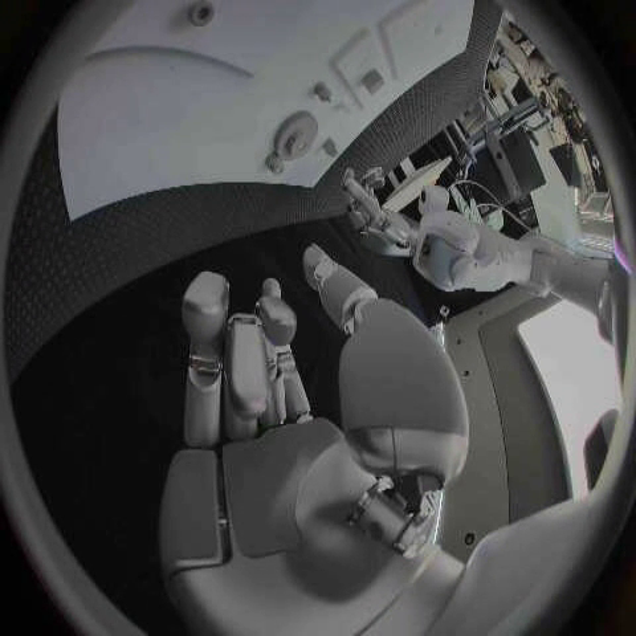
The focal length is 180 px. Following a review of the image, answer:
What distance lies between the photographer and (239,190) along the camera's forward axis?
218 millimetres

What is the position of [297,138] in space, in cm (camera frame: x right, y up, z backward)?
(-1.9, 17.0, -17.1)

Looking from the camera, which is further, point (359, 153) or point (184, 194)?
point (359, 153)

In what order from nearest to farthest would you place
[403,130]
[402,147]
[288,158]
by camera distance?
[288,158]
[403,130]
[402,147]

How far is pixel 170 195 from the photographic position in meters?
0.136

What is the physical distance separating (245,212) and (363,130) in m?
0.251

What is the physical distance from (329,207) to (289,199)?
0.256 meters

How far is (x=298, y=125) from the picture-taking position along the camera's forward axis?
6.27 inches

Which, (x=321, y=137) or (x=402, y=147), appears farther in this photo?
(x=402, y=147)

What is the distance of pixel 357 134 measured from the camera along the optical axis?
0.255 meters

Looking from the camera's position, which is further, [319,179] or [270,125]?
[319,179]

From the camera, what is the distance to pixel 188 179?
0.451 ft

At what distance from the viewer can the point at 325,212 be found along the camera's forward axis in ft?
1.901

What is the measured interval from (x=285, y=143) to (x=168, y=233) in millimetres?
174

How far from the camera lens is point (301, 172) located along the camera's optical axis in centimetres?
27.8

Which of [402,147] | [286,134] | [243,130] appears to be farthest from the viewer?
[402,147]

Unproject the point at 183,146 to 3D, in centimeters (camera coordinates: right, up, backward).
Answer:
(-11.4, 12.0, -10.3)

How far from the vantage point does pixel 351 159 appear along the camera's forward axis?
13.38 inches

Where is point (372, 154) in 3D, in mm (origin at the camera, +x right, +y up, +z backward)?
(153, 332, -368)

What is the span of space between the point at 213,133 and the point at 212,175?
4.9 cm

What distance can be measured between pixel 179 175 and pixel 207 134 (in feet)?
0.142

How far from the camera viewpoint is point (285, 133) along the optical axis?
160mm
